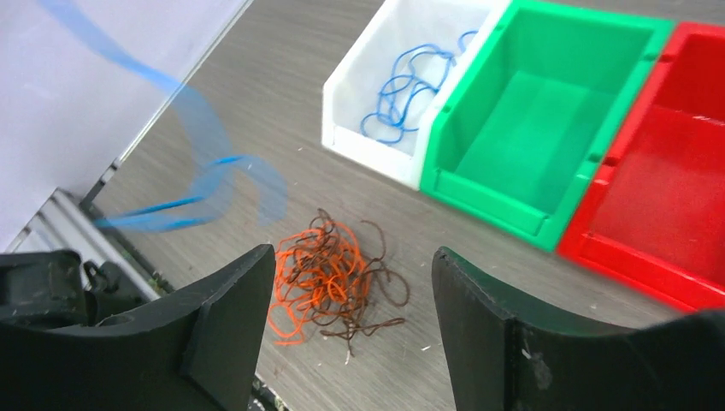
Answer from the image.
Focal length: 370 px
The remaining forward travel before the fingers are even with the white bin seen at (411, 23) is 336 millimetres.
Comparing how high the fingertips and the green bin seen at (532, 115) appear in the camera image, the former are lower.
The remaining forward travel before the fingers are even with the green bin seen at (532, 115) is 215 millimetres.
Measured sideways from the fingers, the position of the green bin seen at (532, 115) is 172 millimetres right.
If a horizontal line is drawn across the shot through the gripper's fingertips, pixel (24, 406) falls below it.
